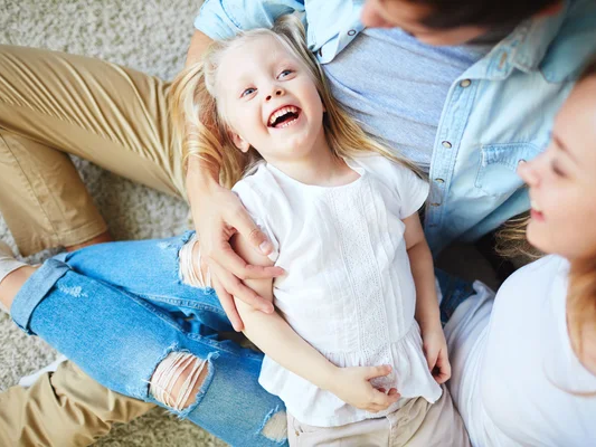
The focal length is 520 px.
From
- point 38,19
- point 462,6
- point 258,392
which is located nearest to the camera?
point 462,6

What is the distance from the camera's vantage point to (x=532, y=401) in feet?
2.14

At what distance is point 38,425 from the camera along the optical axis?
0.96 meters

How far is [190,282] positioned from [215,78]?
0.36 m

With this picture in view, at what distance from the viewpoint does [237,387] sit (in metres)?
0.89

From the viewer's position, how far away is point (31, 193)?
1.06 m

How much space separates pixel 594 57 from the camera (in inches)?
22.3

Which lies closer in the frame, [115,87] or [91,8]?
[115,87]

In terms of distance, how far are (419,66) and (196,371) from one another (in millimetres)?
599

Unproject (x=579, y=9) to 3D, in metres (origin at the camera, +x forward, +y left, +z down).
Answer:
(0.64, -0.35, -0.26)

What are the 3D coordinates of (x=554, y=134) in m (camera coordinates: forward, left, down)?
(0.56, -0.27, -0.09)

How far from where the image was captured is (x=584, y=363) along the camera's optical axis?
1.97 feet

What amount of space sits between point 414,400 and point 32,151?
862mm

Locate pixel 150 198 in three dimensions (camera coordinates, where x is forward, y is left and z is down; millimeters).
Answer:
(1255, 352, -60)

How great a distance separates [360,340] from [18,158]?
2.50ft

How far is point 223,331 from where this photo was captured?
3.48ft

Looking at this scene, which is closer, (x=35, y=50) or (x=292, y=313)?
(x=292, y=313)

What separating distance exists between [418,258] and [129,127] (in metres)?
0.62

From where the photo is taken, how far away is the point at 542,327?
2.15 ft

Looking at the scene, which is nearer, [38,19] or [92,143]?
[92,143]

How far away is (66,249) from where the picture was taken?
3.94 ft

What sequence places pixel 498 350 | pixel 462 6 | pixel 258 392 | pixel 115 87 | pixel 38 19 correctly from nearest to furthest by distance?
1. pixel 462 6
2. pixel 498 350
3. pixel 258 392
4. pixel 115 87
5. pixel 38 19

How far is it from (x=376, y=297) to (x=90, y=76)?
2.36 feet
